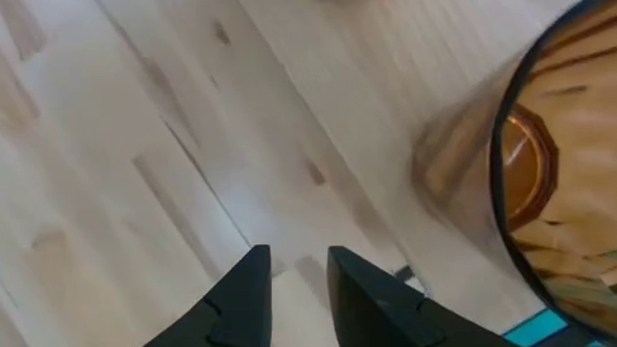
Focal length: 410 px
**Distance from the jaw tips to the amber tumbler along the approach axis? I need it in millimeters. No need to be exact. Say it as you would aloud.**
ninety-four millimetres

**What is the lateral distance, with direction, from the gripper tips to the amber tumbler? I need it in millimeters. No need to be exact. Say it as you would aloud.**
right one hundred twenty-two millimetres

